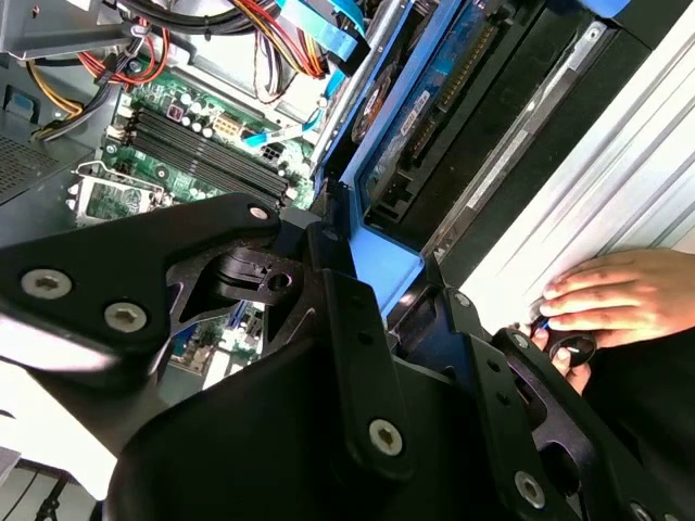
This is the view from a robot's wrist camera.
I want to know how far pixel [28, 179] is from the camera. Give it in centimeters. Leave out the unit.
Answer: 29.5
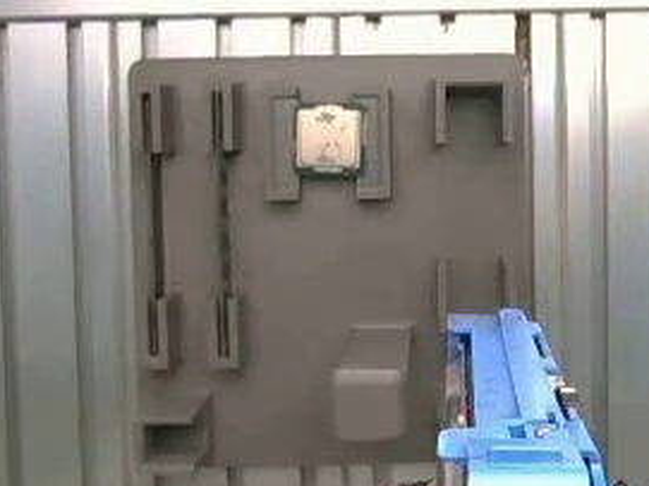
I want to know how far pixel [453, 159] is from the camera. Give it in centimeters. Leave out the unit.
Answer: 48.7
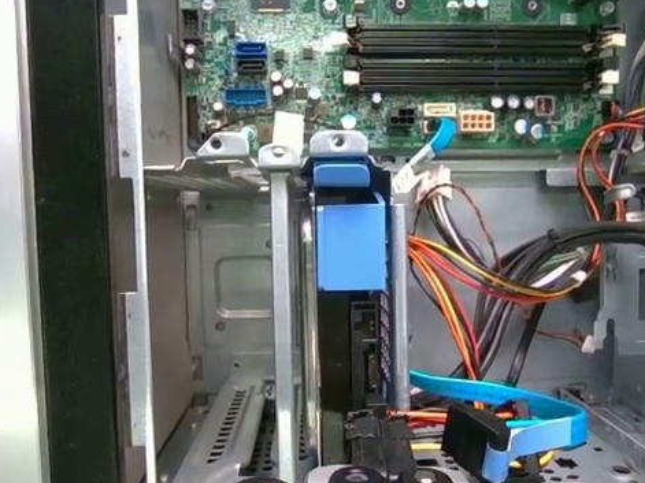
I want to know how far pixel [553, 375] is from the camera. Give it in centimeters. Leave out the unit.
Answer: 32.4
